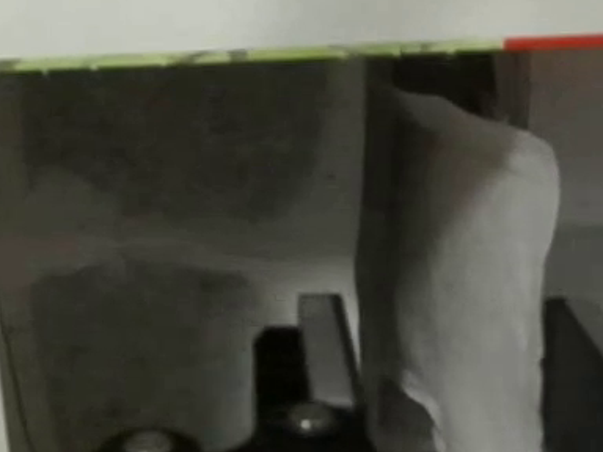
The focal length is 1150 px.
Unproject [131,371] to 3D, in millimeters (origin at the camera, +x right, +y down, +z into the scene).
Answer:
(-36, 31, 242)

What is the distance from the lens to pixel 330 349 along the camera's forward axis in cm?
14.9

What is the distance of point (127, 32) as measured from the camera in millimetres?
153

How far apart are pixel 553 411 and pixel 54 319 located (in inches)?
4.90

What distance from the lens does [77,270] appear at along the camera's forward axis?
0.768ft

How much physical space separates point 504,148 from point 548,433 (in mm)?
41

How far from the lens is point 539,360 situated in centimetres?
16.3

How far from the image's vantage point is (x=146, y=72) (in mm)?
215

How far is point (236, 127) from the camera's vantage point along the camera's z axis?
0.213 meters

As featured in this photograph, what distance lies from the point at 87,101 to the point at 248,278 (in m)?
0.046

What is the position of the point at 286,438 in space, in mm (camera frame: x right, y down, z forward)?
(-2, 23, 123)

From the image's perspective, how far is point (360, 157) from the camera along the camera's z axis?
0.683 feet

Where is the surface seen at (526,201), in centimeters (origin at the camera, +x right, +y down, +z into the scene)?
(3.1, -0.3, 16.2)

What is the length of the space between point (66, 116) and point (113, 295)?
0.038 m

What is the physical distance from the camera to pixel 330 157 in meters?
0.210

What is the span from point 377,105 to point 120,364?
8.0 centimetres

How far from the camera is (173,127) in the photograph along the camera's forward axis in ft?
0.713
